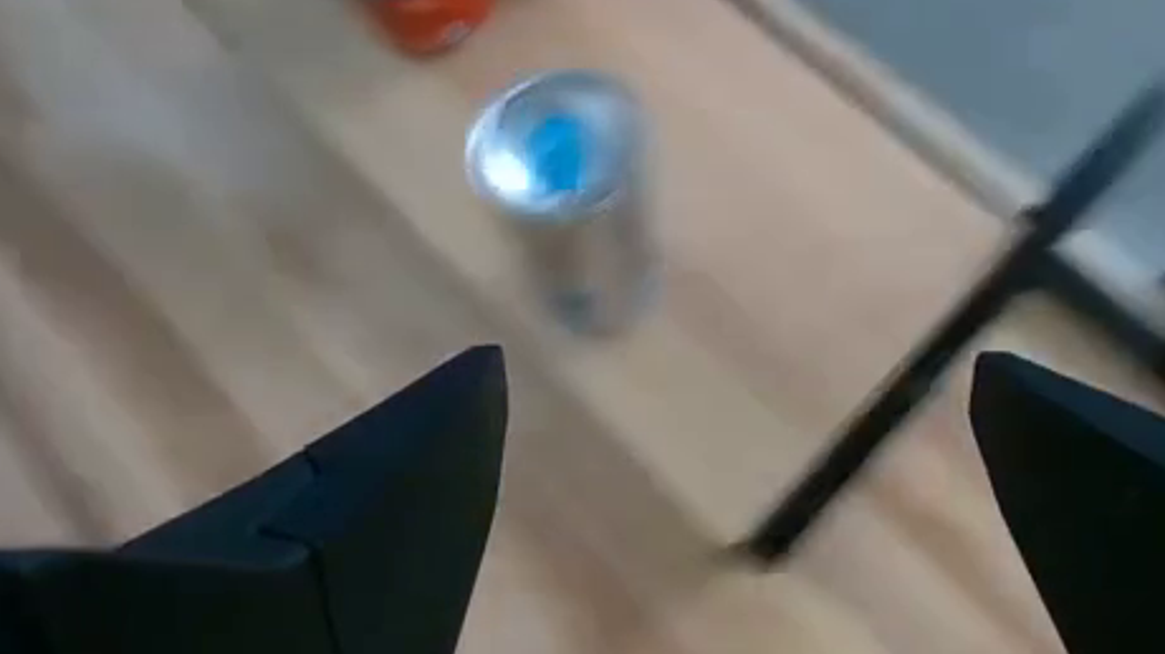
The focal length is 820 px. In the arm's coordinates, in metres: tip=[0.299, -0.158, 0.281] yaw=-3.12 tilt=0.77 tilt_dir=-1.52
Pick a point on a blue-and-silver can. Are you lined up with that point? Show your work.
Blue-and-silver can: at (559, 195)
Spot straight below the gripper: (723, 525)
Error right in the picture ≈ -0.051 m
Error up in the picture ≈ 0.084 m
Picture right, in the arm's axes = (cos(yaw), sin(yaw)) = (cos(-3.12), sin(-3.12)) = (-1.000, -0.022)
Picture up, in the arm's axes = (-sin(yaw), cos(yaw)) = (0.022, -1.000)
Move = error right × picture right + error up × picture up = -0.051 × (-1.000, -0.022) + 0.084 × (0.022, -1.000) = (0.053, -0.083) m
Goal = tip + move = (0.299, -0.158) + (0.053, -0.083) = (0.352, -0.241) m
Length of the move = √(0.053² + (-0.083)²) = 0.098 m
Lined up (within 0.02 m)? 0.098 ≥ 0.02, so no
